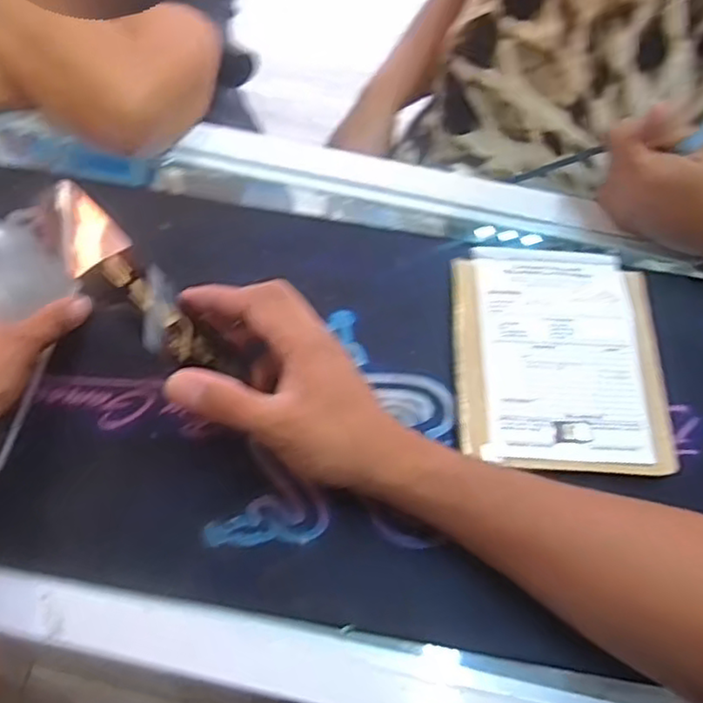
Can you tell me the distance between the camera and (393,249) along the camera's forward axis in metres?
0.523

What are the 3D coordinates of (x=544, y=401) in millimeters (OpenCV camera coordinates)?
(127, 34, 454)

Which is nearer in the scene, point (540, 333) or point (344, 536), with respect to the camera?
point (344, 536)

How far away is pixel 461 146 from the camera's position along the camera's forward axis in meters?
0.699

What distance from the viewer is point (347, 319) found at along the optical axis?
482 mm

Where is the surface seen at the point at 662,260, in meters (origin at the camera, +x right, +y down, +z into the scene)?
(0.238, -0.068, 0.547)

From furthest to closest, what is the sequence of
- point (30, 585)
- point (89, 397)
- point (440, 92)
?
point (440, 92)
point (89, 397)
point (30, 585)

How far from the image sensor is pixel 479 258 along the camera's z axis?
510 mm

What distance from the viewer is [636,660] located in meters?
0.363

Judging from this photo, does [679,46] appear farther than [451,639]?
Yes

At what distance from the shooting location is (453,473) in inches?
14.72

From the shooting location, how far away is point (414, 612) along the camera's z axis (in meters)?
0.397

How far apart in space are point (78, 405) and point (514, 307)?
1.013 ft

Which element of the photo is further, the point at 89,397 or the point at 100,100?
the point at 100,100

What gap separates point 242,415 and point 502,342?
0.209 meters

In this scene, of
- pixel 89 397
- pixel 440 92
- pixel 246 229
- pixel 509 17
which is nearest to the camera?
pixel 89 397

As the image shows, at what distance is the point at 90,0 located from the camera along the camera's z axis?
55.6 cm

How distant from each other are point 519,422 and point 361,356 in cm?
11.5

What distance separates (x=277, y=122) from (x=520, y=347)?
1.805 metres

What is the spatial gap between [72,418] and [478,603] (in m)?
0.283

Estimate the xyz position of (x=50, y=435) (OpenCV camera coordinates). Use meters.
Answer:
(-0.195, 0.054, 0.409)

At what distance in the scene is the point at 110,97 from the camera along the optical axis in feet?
1.589
